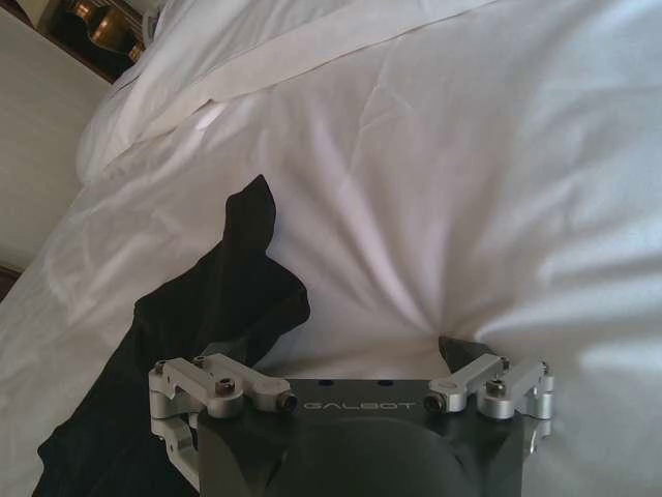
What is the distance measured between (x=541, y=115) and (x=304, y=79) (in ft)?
0.788

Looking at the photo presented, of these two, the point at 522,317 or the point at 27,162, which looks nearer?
the point at 522,317

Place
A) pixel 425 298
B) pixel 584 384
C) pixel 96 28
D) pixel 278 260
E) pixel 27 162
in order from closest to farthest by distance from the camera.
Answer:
pixel 584 384
pixel 425 298
pixel 278 260
pixel 96 28
pixel 27 162

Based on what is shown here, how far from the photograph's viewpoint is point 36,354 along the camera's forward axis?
61.4cm

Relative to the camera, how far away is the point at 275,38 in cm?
36.6

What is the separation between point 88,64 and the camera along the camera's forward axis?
3.000 meters

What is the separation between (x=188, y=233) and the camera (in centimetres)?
41.7

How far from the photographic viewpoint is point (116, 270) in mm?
521

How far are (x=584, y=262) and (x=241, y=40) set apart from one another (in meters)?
0.385

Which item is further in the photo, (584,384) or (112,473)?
(112,473)

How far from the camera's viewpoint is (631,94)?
0.192 m

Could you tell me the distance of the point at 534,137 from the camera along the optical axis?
211mm

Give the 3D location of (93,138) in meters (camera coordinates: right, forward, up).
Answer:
(-0.624, 1.075, 0.303)

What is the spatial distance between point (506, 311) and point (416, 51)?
193 mm

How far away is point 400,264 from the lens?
228 mm

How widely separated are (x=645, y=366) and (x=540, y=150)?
109 mm

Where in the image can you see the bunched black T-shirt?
[207, 310]

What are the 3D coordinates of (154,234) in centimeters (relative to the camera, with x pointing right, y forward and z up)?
(-20.7, 48.7, 2.1)
